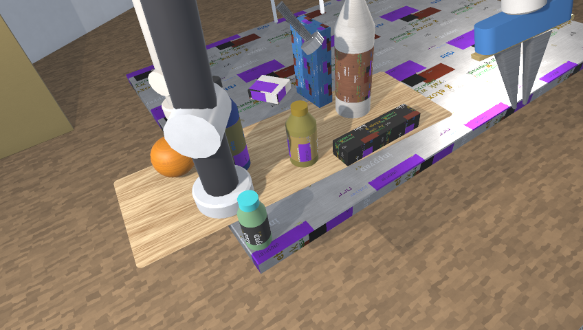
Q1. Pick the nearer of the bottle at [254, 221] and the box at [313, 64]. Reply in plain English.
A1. Of the bottle at [254, 221] and the box at [313, 64], nearest the camera position is the bottle.

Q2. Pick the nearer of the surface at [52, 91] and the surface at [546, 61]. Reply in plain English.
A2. Of the surface at [52, 91] and the surface at [546, 61], nearest the camera position is the surface at [546, 61].

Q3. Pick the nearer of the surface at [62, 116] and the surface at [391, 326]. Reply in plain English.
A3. Of the surface at [62, 116] and the surface at [391, 326], nearest the camera position is the surface at [391, 326].

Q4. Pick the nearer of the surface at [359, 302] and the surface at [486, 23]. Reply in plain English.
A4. Of the surface at [359, 302] and the surface at [486, 23], nearest the camera position is the surface at [486, 23].

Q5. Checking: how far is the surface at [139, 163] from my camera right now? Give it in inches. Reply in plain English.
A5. The z-distance from the camera to the surface at [139, 163] is 66.4 inches.

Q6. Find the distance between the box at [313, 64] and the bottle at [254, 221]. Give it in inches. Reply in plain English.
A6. Taking depth into account, the box at [313, 64] and the bottle at [254, 221] are 15.3 inches apart.

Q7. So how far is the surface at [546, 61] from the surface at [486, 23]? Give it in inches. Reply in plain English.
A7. Straight-line distance, the surface at [546, 61] to the surface at [486, 23]: 23.9 inches.

